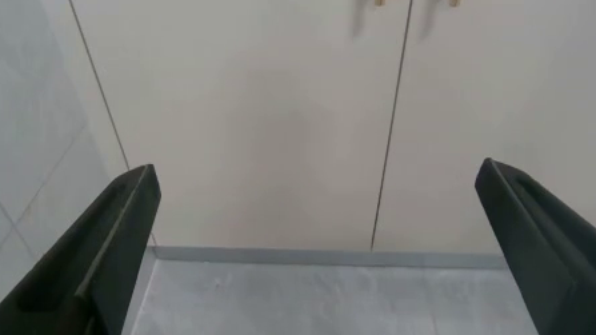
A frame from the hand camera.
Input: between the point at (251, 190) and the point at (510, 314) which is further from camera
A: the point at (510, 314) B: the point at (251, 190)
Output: A
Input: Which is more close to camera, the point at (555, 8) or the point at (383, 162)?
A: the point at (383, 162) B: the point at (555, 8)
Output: B
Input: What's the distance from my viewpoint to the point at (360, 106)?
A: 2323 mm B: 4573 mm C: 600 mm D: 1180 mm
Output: C
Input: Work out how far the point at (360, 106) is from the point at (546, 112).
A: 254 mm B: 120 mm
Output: A
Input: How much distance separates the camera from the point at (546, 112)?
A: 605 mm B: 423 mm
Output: A
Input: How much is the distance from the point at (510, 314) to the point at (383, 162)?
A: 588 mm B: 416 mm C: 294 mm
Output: B
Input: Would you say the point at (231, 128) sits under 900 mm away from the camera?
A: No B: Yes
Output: B
